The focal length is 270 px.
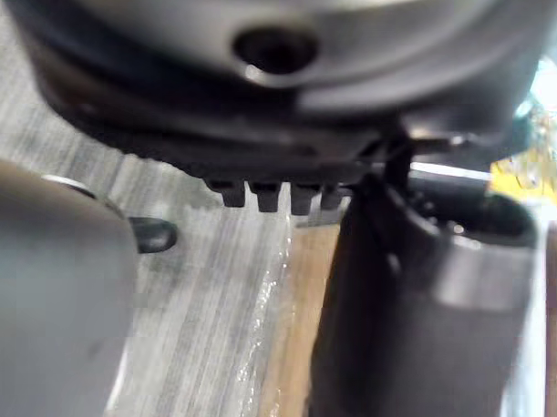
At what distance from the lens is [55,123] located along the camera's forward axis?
0.531 m

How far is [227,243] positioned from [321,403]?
572mm

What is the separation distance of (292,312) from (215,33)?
0.652 m

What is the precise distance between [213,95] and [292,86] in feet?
0.040

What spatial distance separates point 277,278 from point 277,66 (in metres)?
0.660

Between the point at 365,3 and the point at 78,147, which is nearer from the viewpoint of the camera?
the point at 365,3

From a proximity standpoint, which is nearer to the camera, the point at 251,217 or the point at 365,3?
the point at 365,3

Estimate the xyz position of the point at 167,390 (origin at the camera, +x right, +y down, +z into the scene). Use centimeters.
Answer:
(-22.9, 37.5, 55.7)

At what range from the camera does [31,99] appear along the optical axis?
52.2 cm

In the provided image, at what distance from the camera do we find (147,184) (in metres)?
0.572

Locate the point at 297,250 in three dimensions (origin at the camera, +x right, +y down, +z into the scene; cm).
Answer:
(4.8, 10.4, 65.9)

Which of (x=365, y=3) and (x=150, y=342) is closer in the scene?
(x=365, y=3)

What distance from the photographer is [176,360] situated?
56.8cm

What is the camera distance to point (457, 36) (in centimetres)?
3.7

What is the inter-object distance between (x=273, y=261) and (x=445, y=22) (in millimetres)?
654

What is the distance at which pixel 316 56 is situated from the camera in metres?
0.041

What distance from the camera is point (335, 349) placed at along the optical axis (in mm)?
64

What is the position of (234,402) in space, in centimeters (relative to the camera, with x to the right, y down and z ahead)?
(-9.9, 44.4, 60.8)

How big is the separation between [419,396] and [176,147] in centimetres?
6.5

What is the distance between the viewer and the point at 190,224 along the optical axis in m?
0.598

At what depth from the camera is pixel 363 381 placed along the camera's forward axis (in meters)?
0.054
